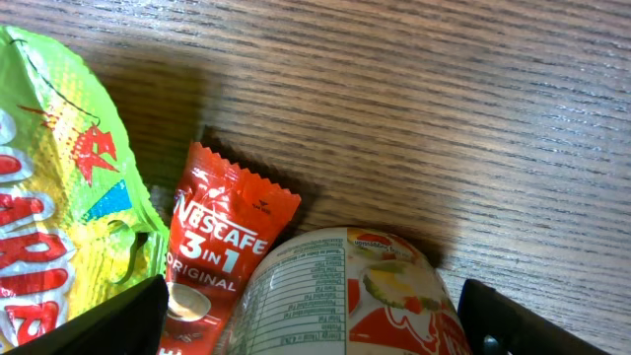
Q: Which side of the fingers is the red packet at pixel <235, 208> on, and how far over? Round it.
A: 0.02 m to the left.
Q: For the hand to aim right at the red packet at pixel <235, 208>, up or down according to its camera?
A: Up.
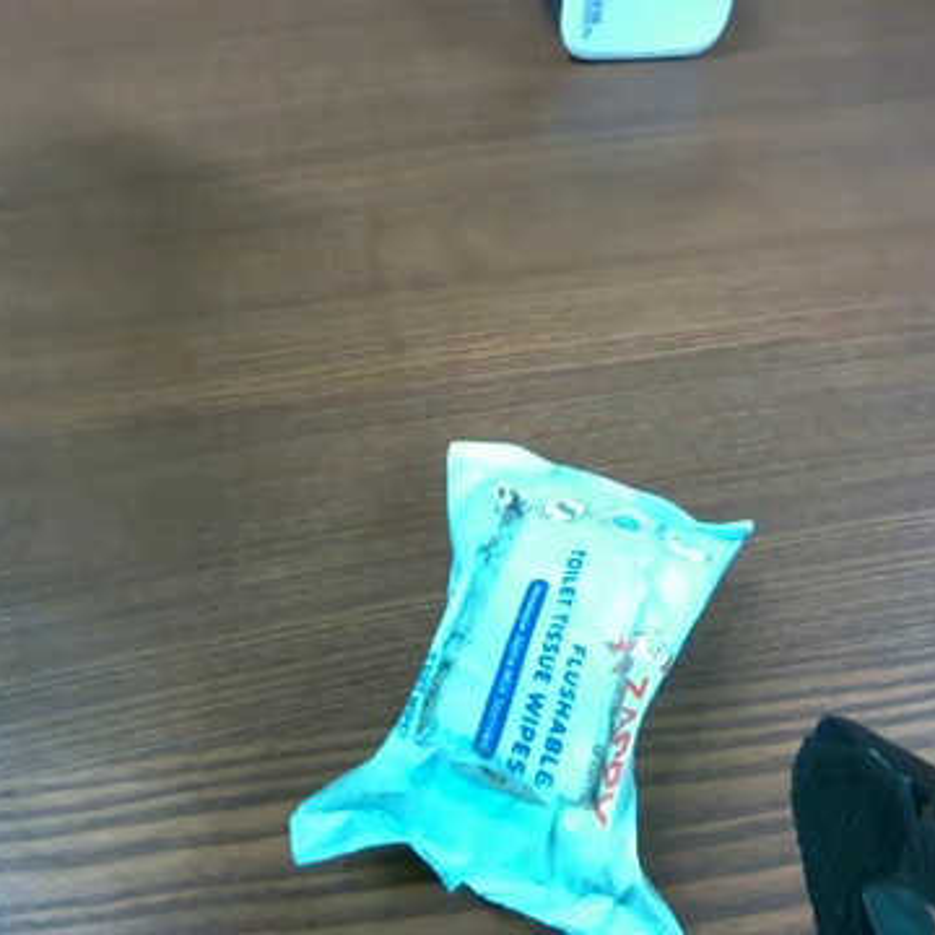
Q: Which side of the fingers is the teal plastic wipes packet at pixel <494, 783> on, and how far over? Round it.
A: 0.03 m to the right.
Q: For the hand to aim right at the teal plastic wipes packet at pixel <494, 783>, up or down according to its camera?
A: Down.
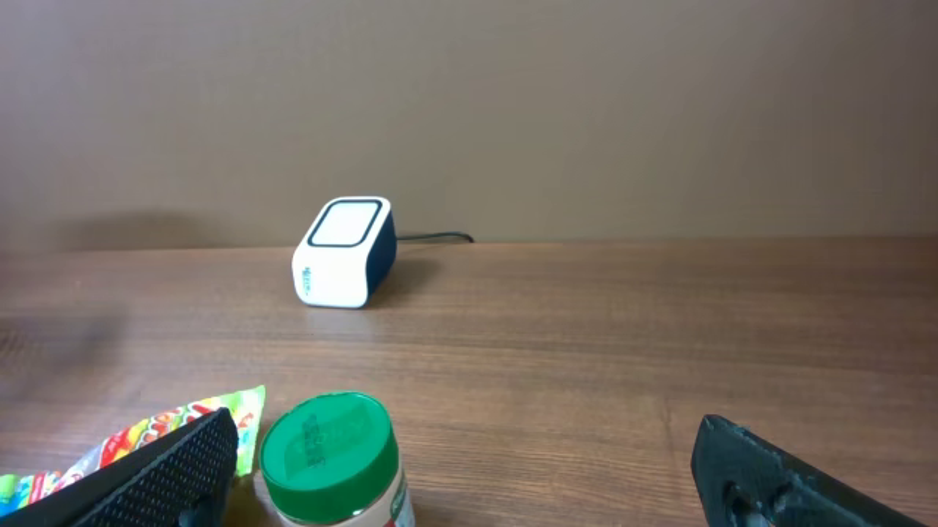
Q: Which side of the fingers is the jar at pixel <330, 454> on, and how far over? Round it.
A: 0.06 m to the left.
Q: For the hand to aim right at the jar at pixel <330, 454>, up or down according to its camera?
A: Down.
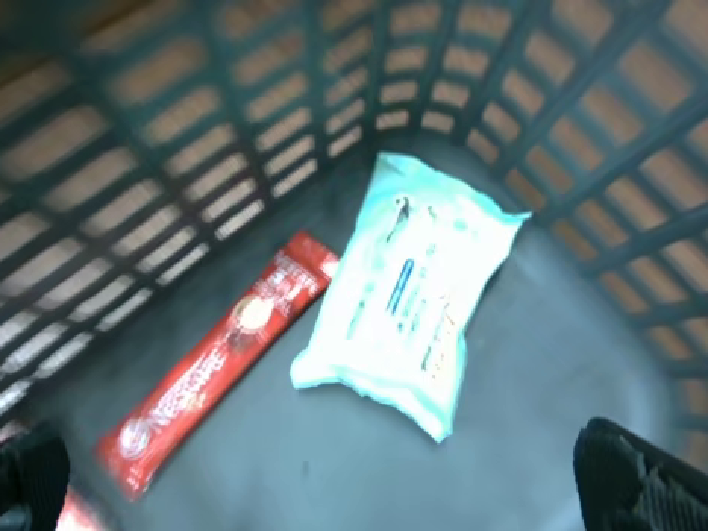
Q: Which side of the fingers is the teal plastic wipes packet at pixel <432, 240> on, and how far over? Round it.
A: 0.06 m to the right.
